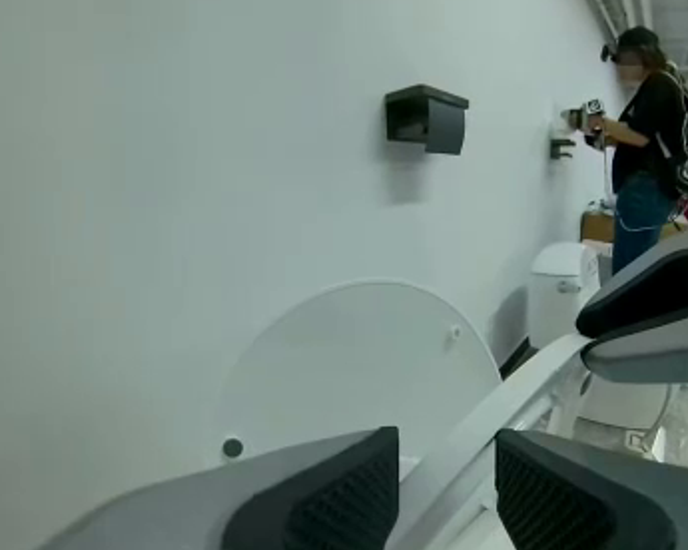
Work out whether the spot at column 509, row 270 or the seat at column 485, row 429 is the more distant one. the spot at column 509, row 270
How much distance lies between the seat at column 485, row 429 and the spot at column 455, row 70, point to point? approx. 90.3cm
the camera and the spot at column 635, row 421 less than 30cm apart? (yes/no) no
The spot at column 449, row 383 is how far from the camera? approx. 33.1cm
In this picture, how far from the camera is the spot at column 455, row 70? approx. 70.3cm
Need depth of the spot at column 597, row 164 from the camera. approx. 194.2cm
